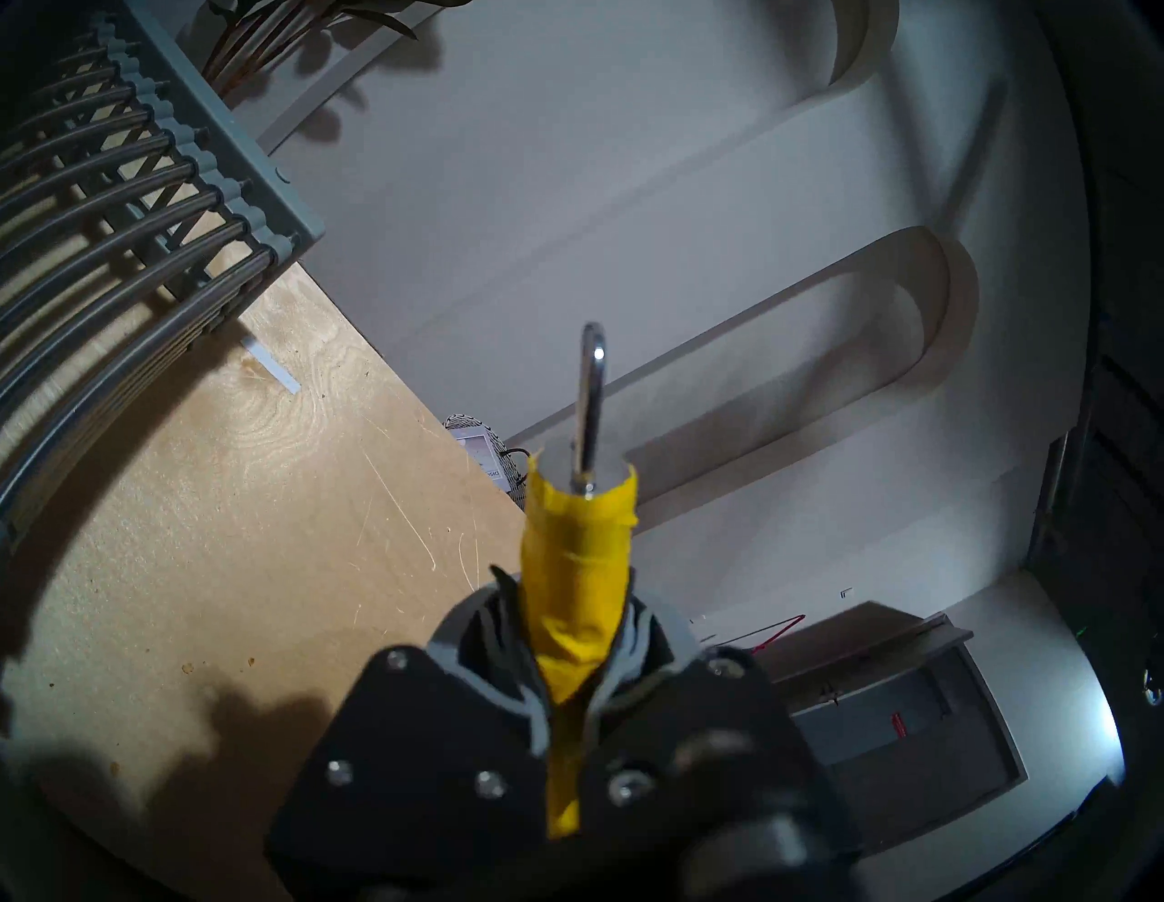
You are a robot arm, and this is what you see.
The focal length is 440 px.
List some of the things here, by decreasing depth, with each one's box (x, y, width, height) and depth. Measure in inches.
gray open cabinet: [761, 614, 266, 240]; 144.4 in
white electronic device: [449, 426, 63, 68]; 53.7 in

